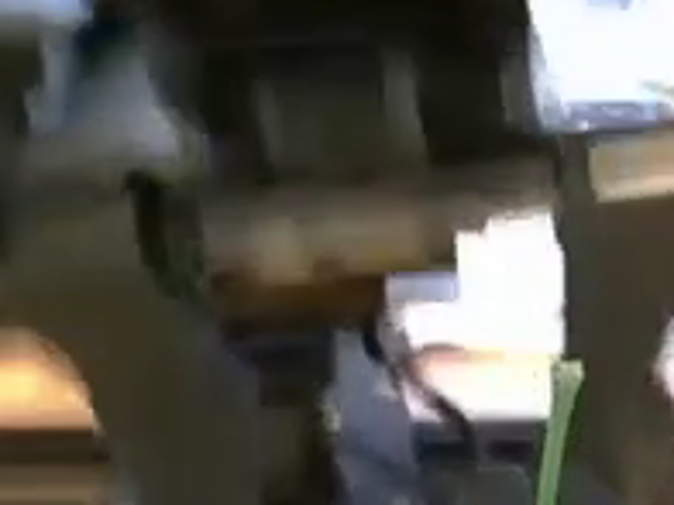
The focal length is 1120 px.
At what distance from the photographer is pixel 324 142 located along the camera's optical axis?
18.3 centimetres

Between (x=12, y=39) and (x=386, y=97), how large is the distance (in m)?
0.555

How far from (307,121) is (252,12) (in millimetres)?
33

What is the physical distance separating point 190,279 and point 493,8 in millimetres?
68

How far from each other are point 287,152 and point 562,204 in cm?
4.6

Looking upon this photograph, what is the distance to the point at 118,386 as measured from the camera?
0.181 metres

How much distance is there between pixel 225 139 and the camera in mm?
185

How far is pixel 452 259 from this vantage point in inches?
7.44

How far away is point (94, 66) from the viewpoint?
0.790 meters

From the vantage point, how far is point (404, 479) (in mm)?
449

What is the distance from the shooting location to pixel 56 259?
0.593 ft

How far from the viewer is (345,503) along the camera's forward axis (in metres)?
0.443

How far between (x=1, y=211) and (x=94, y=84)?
621 mm

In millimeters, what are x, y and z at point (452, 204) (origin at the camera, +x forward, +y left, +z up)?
(185, -19, 8)

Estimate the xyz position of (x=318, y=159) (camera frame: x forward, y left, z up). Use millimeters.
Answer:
(184, 3, 15)

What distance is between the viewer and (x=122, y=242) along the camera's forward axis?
0.587 ft

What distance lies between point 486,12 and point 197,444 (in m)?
0.081

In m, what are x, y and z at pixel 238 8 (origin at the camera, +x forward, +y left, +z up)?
(0.150, 0.012, 0.032)
